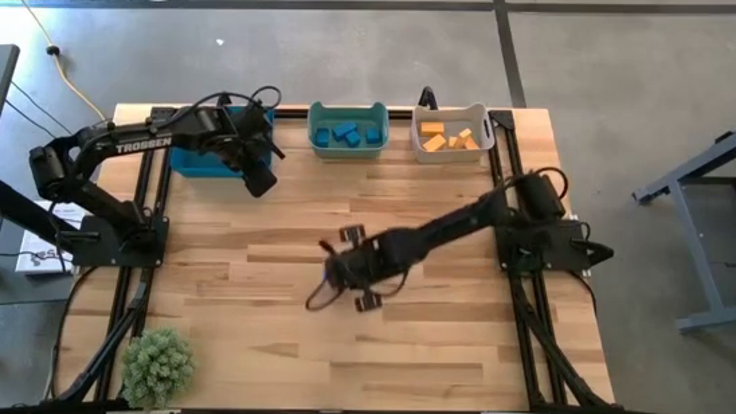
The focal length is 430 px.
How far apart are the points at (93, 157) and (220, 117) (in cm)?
24.0
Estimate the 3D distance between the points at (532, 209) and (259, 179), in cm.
52.1
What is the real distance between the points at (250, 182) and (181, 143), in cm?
18.9
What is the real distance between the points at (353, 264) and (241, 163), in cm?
33.0
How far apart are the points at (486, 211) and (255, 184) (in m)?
0.47
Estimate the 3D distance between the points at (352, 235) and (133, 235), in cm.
46.7
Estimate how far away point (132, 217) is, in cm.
88.9
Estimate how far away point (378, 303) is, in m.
0.89
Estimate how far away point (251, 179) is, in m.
0.91
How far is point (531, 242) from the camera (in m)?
0.88
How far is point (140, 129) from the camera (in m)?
0.72
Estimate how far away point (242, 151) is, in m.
0.89
